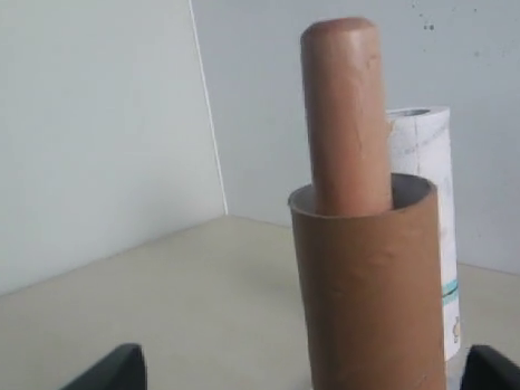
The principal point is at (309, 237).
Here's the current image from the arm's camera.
Operator: In millimeters, what is the displacement from the camera's optical center to the paper towel roll? Use the axes x right, y down, z forward.
Robot: 99, -88, 495
Operator: Please determine the vector pointing from the gripper's fingertips to the brown tube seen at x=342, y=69, with components in millimeters along the camera axes (x right, y down, z forward).
Robot: 10, -80, 38
